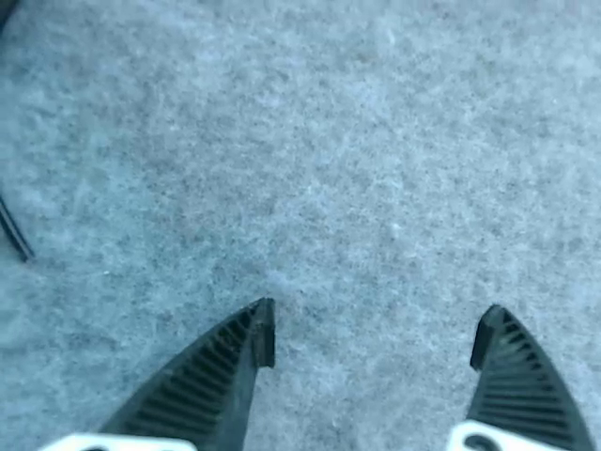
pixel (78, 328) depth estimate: 13 centimetres
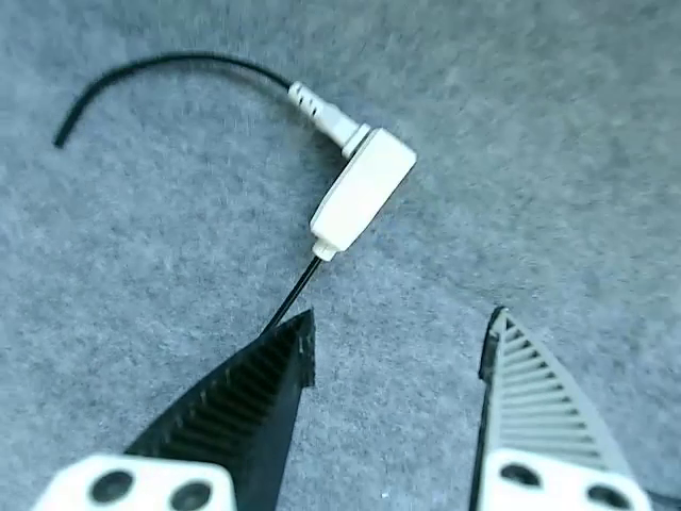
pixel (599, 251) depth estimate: 21 centimetres
